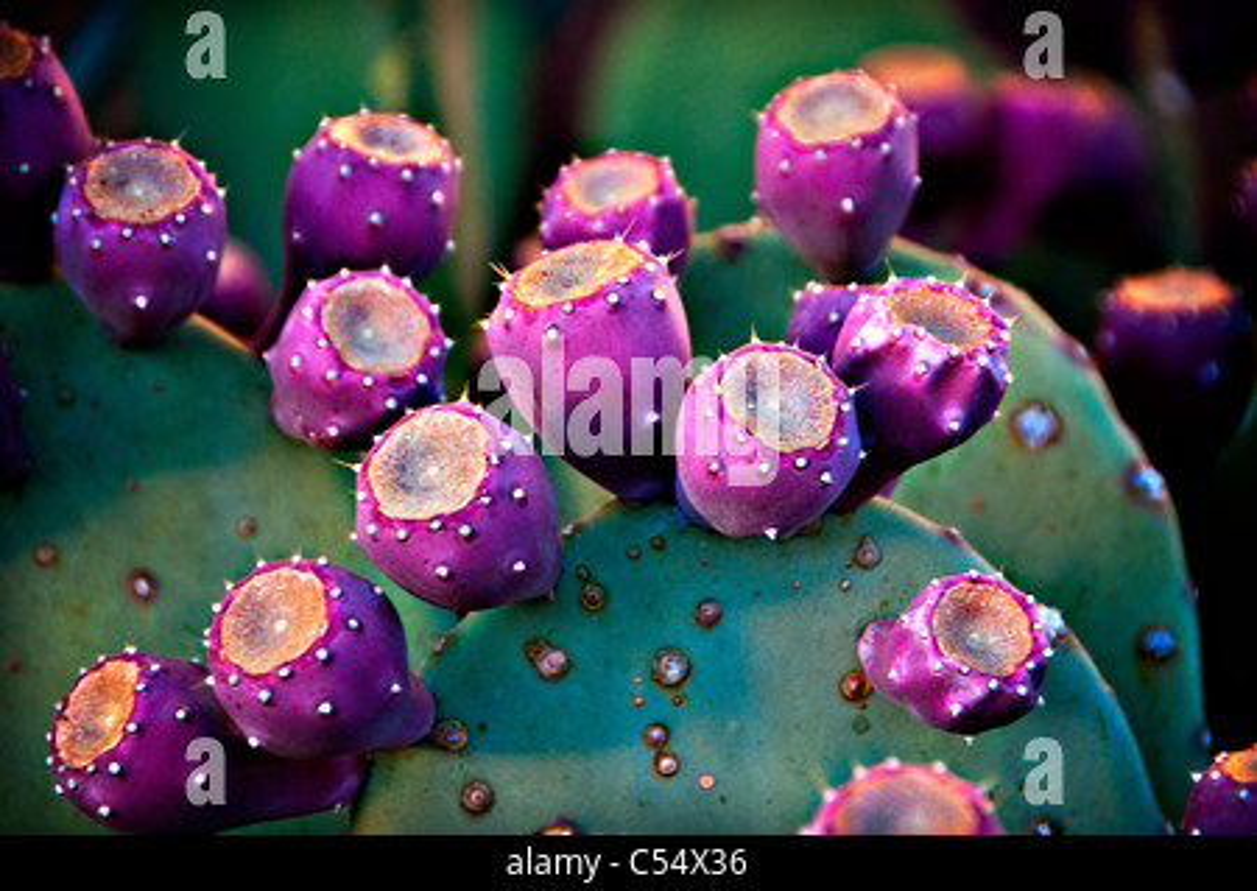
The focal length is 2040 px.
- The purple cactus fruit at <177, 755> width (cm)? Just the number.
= 3.5
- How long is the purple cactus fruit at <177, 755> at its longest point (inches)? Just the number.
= 2.4
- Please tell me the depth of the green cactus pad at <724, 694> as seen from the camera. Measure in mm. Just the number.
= 424
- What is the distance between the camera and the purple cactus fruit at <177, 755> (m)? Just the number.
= 0.407
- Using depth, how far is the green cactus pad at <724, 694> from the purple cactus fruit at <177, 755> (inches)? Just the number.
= 4.4
